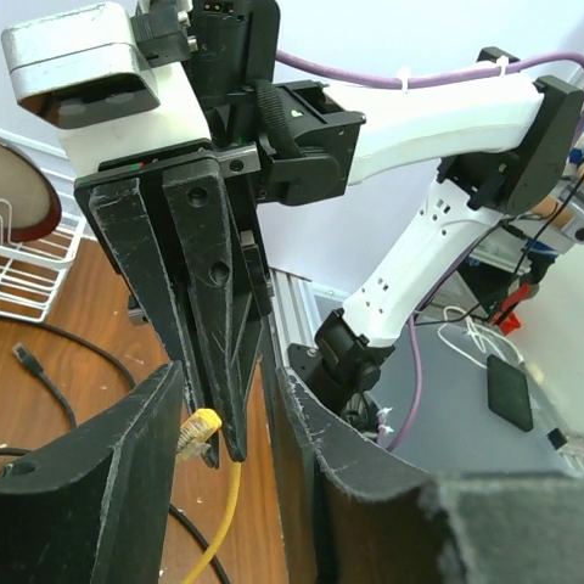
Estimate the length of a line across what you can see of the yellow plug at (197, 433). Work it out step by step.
Real size: about 2.0 cm
Edges: (181, 460), (211, 410)
Apparent size = sqrt((211 - 181)^2 + (460 - 410)^2) = 58 px
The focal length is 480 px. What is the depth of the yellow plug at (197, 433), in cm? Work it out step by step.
Depth = focal length * real size / apparent size = 480 * 2.0 / 58 = 16.6 cm
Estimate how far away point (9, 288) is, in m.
0.59
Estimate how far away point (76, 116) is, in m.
0.17
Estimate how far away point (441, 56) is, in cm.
65.7
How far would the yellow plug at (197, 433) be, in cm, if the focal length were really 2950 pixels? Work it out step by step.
Depth = focal length * real size / apparent size = 2950 * 2.0 / 58 = 101.7 cm
